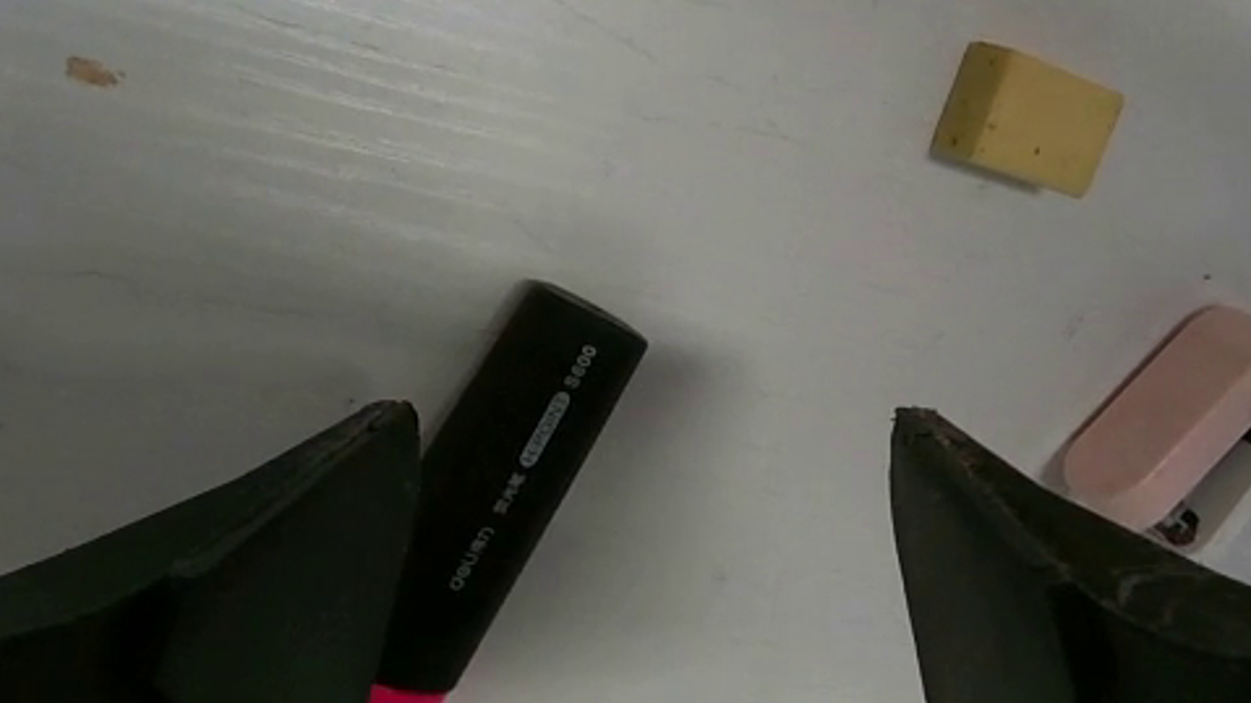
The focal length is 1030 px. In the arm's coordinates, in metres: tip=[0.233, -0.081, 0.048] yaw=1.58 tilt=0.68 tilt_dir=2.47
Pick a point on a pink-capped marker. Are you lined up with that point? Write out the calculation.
Pink-capped marker: at (497, 500)
Spot straight below the gripper: (579, 358)
Gap right in the image ≈ -0.016 m
Gap up in the image ≈ -0.023 m
Image right, in the arm's axes = (cos(yaw), sin(yaw)) = (cos(1.58), sin(1.58)) = (-0.009, 1.000)
Image up, in the arm's axes = (-sin(yaw), cos(yaw)) = (-1.000, -0.009)
Move = gap right × image right + gap up × image up = -0.016 × (-0.009, 1.000) + (-0.023) × (-1.000, -0.009) = (0.023, -0.016) m
New position = tip + move = (0.233, -0.081) + (0.023, -0.016) = (0.256, -0.097) m
Length of the move = √(0.023² + (-0.016)²) = 0.028 m
Lined up (within 0.02 m)? 0.028 ≥ 0.02, so no
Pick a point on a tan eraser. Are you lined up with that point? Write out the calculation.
Tan eraser: at (1027, 116)
Spot straight below the gripper: (579, 358)
Gap right in the image ≈ 0.089 m
Gap up in the image ≈ 0.034 m
Image right, in the arm's axes = (cos(yaw), sin(yaw)) = (cos(1.58), sin(1.58)) = (-0.009, 1.000)
Image up, in the arm's axes = (-sin(yaw), cos(yaw)) = (-1.000, -0.009)
Move = gap right × image right + gap up × image up = 0.089 × (-0.009, 1.000) + 0.034 × (-1.000, -0.009) = (-0.035, 0.089) m
New position = tip + move = (0.233, -0.081) + (-0.035, 0.089) = (0.198, 0.008) m
Length of the move = √((-0.035)² + 0.089²) = 0.096 m
Lined up (within 0.02 m)? 0.096 ≥ 0.02, so no
